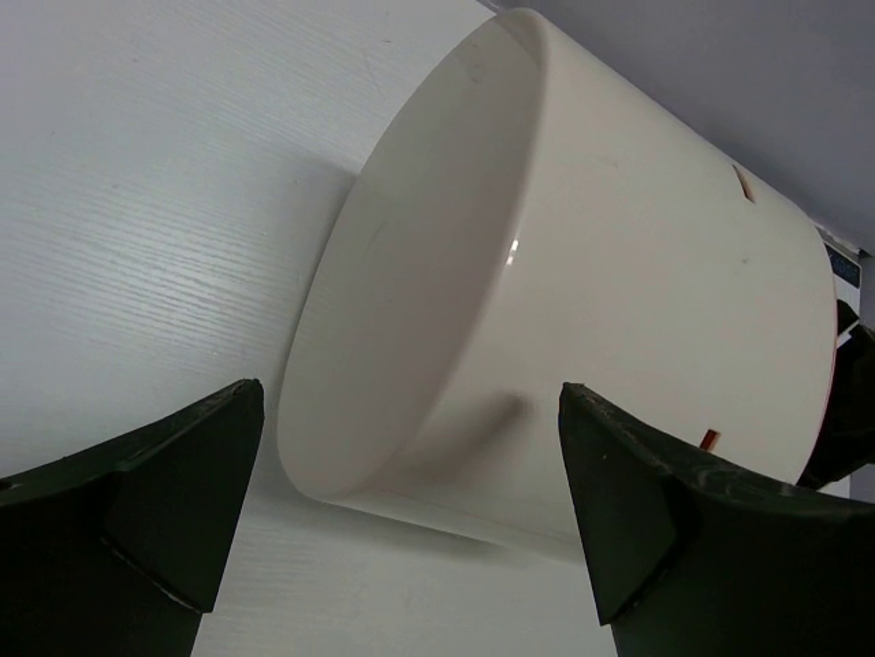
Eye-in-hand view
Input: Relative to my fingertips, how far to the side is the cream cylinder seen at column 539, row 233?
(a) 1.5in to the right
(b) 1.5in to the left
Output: (a)
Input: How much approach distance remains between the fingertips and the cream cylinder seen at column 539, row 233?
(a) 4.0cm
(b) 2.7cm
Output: (a)
